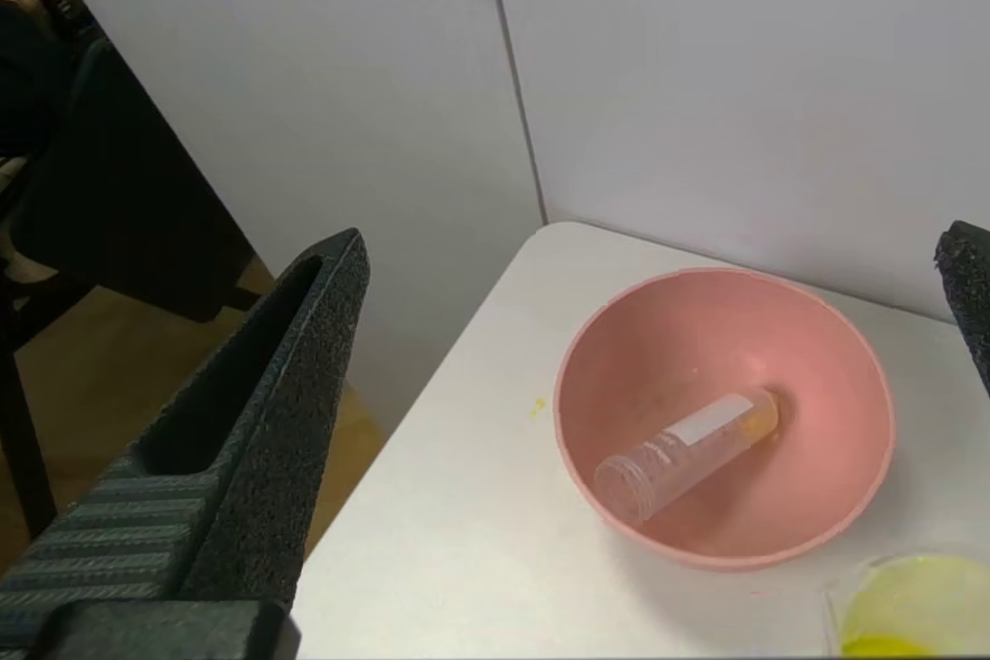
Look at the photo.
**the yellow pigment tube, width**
3.1 centimeters

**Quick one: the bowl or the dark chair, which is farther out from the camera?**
the dark chair

